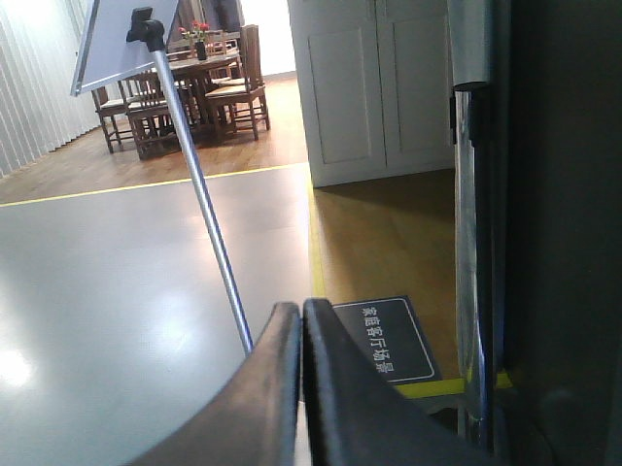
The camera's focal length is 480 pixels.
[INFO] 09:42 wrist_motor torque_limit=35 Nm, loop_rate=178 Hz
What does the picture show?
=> It shows an indoor space with a shiny grey floor, a brown wooden area beside it, and a wooden table and chairs in the background.
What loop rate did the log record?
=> The log recorded a loop rate of 178 Hz.
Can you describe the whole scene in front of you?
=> You are looking across a room with a glossy grey floor edged by yellow lines, next to a brown wooden section with a dark sign lying on it. A slanted board on a thin metal pole stands on the left, and a tall dark object is on the right. Wooden chairs around a table and pale panelled doors can be seen further back.
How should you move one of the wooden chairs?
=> Lift it gently, don't drag it.
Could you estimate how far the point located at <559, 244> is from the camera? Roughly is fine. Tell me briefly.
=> The point located at <559, 244> sits about 91 centimetres away.
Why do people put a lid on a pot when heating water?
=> A lid keeps the heat in, so the water boils sooner.
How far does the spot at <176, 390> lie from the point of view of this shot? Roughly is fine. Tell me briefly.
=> The camera is 159 centimetres from the spot at <176, 390>.
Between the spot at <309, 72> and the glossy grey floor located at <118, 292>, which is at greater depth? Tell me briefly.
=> Looks like the spot at <309, 72>.
